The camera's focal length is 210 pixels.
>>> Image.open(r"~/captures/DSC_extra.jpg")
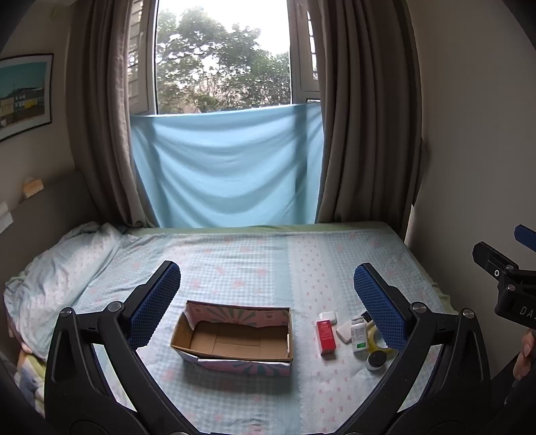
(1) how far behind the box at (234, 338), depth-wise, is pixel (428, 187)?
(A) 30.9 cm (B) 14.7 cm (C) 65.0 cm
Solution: A
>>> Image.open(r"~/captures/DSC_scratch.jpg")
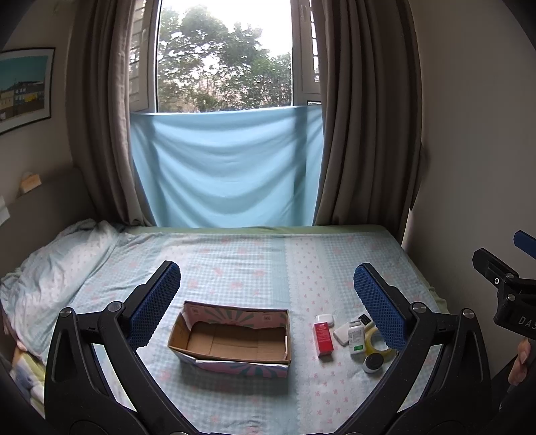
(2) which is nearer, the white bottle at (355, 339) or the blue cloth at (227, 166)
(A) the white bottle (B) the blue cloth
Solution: A
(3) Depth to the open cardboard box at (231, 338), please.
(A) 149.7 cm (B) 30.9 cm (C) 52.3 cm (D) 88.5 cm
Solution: C
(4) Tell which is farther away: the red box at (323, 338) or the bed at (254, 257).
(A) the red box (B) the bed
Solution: B
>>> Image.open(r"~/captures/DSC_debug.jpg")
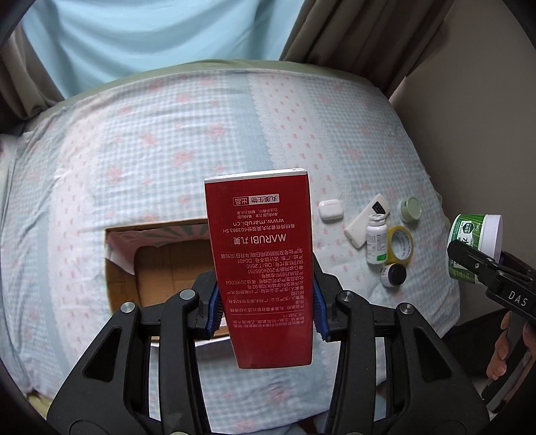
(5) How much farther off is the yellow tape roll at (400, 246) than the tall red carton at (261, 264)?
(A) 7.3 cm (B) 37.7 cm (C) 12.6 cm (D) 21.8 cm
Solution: B
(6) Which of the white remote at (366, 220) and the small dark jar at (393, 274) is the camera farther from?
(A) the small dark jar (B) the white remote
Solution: B
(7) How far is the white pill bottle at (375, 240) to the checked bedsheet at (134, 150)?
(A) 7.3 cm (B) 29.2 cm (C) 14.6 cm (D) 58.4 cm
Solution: D
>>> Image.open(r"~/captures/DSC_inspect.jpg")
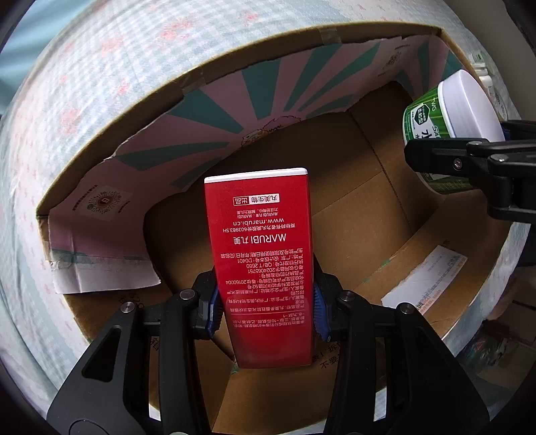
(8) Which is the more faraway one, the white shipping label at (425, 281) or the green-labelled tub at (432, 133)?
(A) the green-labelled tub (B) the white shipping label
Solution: B
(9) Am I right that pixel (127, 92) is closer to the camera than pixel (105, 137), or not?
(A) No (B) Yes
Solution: A
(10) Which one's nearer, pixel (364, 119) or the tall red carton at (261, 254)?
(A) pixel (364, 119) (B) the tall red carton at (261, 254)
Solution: B
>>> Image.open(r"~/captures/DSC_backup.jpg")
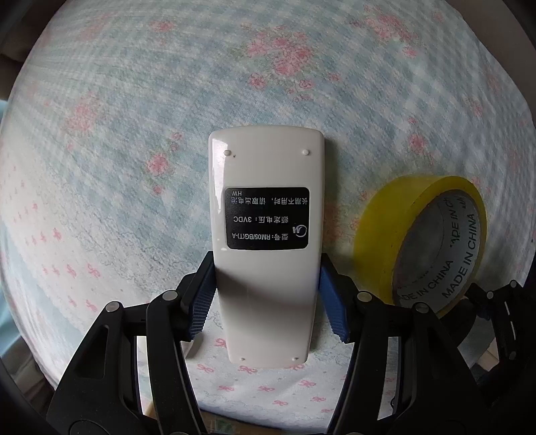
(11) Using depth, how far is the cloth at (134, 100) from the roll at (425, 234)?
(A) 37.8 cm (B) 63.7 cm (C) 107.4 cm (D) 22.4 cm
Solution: D
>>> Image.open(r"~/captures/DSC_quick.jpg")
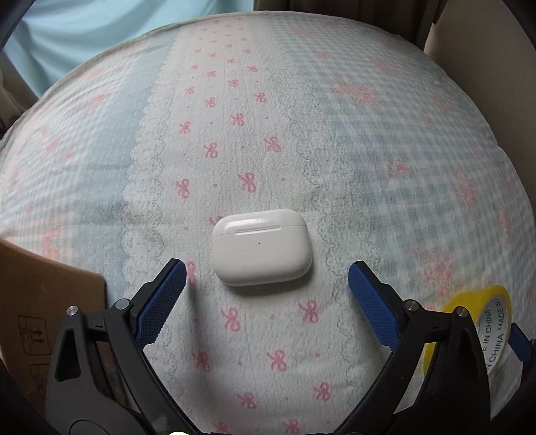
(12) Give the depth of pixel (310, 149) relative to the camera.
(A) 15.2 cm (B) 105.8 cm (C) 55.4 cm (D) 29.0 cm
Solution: A
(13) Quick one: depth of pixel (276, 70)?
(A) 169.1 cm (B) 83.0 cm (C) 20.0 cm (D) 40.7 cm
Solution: C
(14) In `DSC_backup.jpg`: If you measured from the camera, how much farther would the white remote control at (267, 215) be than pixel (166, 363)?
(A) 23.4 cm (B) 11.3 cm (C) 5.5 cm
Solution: C
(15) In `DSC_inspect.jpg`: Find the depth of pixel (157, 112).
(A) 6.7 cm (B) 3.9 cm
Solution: A
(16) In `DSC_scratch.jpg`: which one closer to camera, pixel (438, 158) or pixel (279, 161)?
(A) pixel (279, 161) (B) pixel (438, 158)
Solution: B
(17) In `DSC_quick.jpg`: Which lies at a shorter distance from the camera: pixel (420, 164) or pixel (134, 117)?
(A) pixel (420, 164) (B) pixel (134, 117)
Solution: A
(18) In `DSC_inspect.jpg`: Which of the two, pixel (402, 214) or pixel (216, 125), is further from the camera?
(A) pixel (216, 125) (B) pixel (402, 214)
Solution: B
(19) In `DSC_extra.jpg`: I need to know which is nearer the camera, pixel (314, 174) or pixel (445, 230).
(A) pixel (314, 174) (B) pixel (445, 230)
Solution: B
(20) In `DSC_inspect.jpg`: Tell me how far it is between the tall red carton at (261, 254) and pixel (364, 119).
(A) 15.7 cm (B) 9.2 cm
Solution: A
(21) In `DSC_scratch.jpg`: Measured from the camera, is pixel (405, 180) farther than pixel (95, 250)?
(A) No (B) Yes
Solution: B
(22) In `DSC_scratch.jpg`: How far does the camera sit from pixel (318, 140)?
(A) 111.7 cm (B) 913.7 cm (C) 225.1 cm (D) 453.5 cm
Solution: A
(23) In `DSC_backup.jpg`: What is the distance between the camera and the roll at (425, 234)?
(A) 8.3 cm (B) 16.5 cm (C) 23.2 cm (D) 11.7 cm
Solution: D
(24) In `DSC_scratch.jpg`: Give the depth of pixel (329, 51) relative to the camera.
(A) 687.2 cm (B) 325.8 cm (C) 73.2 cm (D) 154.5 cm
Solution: C
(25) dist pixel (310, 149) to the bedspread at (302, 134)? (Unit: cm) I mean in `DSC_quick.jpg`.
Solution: 1.7 cm
